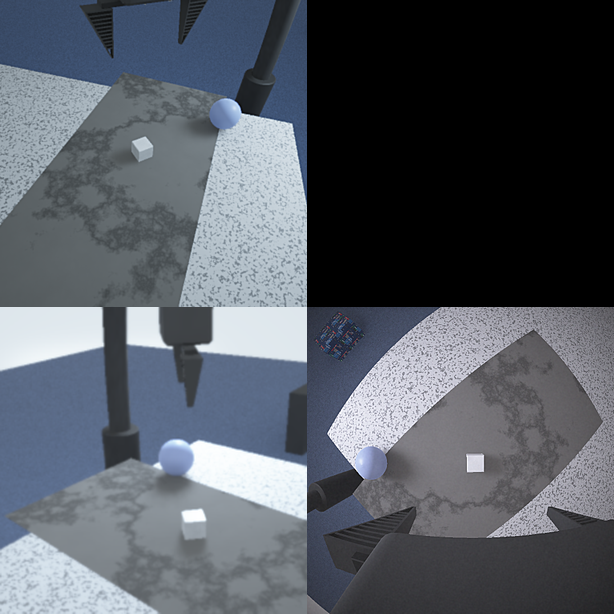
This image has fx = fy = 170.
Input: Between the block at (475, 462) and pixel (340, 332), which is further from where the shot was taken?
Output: pixel (340, 332)
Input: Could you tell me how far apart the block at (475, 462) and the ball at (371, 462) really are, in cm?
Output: about 19.7 centimeters
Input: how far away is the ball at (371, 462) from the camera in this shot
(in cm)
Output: about 27.8 centimeters
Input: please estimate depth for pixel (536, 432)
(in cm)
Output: about 33.0 centimeters
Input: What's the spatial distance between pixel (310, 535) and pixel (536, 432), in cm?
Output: about 234.8 centimeters
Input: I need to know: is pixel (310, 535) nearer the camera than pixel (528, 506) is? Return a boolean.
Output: false
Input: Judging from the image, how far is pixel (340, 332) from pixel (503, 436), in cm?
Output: about 138.7 centimeters
